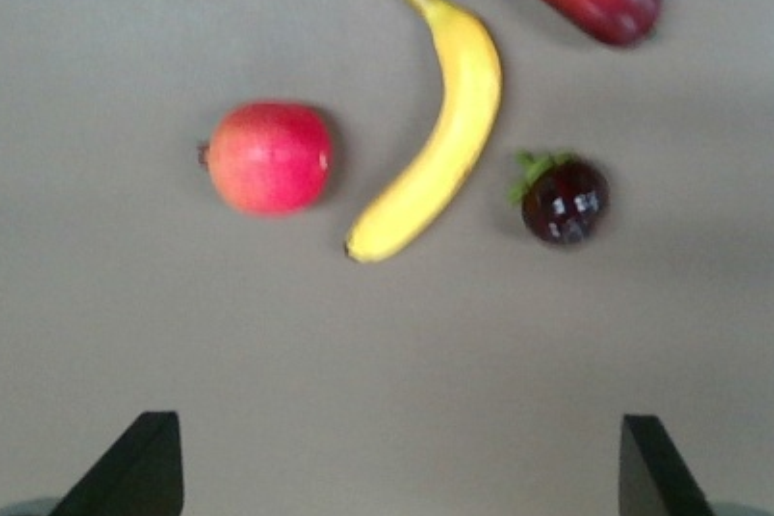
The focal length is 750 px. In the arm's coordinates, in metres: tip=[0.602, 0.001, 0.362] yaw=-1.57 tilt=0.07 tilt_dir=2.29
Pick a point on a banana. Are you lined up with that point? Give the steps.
Banana: pixel (422, 191)
Where the gripper would land: (459, 189)
Error right in the image ~ -0.023 m
Error up in the image ~ 0.006 m
Image right, in the arm's axes = (cos(yaw), sin(yaw)) = (cos(-1.57), sin(-1.57)) = (0.001, -1.000)
Image up, in the arm's axes = (-sin(yaw), cos(yaw)) = (1.000, 0.001)
Move = error right * image right + error up * image up = -0.023 * (0.001, -1.000) + 0.006 * (1.000, 0.001) = (0.006, 0.023) m
Goal = tip + move = (0.602, 0.001) + (0.006, 0.023) = (0.608, 0.024) m
Length of the move = sqrt(0.006**2 + 0.023**2) = 0.024 m
Lined up (within 0.02 m)? 0.024 >= 0.02, so no
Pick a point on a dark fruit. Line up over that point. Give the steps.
Dark fruit: pixel (563, 191)
Where the gripper would land: (459, 189)
Error right in the image ~ 0.069 m
Error up in the image ~ 0.006 m
Image right, in the arm's axes = (cos(yaw), sin(yaw)) = (cos(-1.57), sin(-1.57)) = (0.001, -1.000)
Image up, in the arm's axes = (-sin(yaw), cos(yaw)) = (1.000, 0.001)
Move = error right * image right + error up * image up = 0.069 * (0.001, -1.000) + 0.006 * (1.000, 0.001) = (0.006, -0.069) m
Goal = tip + move = (0.602, 0.001) + (0.006, -0.069) = (0.608, -0.068) m
Length of the move = sqrt(0.006**2 + (-0.069)**2) = 0.069 m
Lined up before moving (within 0.02 m)? 0.069 >= 0.02, so no
